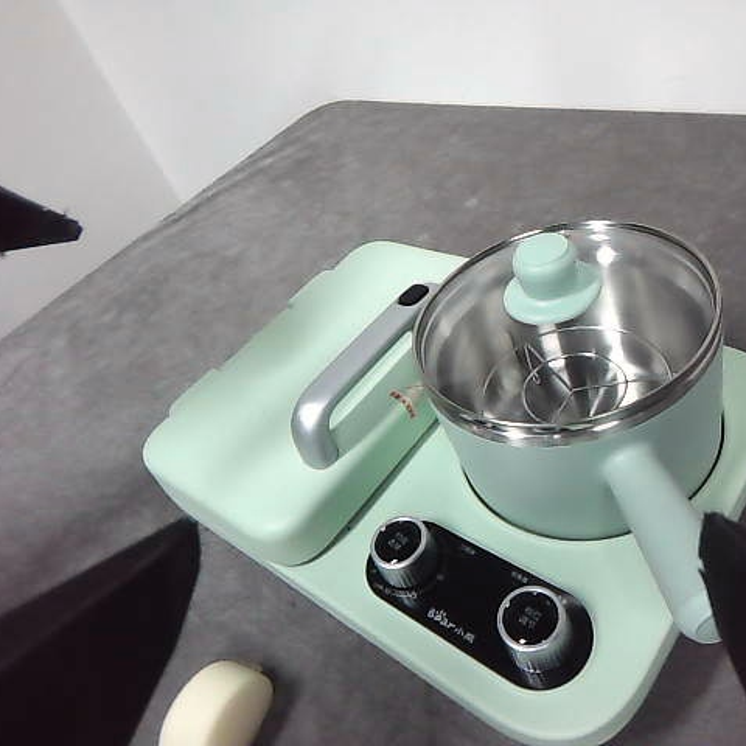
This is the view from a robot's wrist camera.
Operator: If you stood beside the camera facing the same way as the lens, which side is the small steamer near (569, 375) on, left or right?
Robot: right
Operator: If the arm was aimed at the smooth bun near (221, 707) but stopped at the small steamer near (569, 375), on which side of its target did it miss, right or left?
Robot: right
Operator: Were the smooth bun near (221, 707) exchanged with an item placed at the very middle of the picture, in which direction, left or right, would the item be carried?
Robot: left
